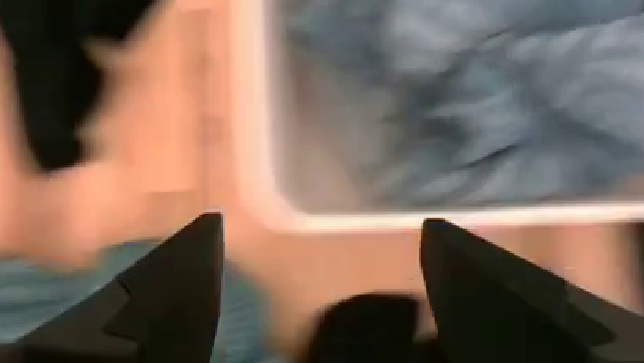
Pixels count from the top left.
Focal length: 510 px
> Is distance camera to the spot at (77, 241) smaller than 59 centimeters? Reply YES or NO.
YES
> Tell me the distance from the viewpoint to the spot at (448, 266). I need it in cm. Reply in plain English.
The distance from the camera to the spot at (448, 266) is 9.5 centimeters.
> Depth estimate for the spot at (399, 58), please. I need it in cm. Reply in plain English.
The spot at (399, 58) appears at a camera distance of 28.3 centimeters.
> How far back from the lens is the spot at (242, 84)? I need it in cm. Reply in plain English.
Looking through the camera, the spot at (242, 84) is about 44.8 centimeters away.
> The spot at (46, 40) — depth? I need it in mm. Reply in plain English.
The distance between the lens and the spot at (46, 40) is 443 millimeters.
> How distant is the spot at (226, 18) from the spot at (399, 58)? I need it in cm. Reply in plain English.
As the crow flies, the spot at (399, 58) to the spot at (226, 18) is 23.2 centimeters.
